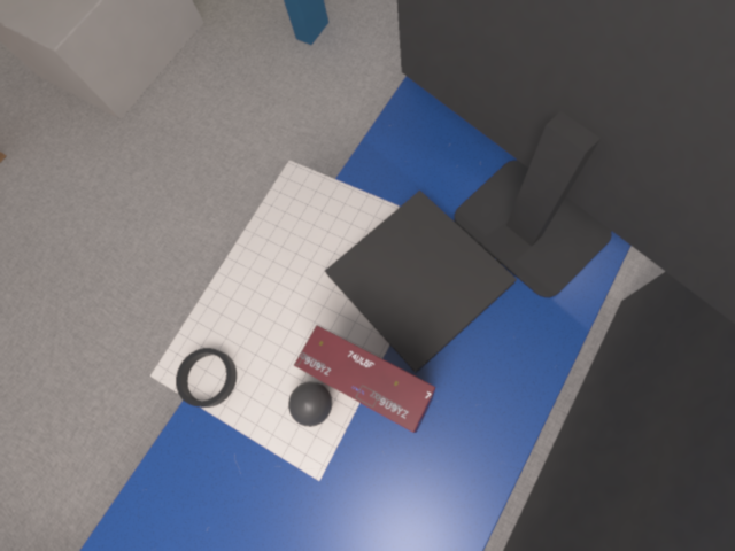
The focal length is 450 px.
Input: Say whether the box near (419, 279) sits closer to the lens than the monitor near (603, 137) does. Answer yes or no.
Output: No.
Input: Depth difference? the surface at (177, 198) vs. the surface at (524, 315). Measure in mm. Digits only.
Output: 883
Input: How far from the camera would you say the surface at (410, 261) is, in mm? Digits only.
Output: 754
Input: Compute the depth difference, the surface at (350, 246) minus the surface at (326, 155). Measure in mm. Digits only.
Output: -794
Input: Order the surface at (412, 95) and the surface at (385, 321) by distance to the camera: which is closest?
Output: surface at (385, 321)
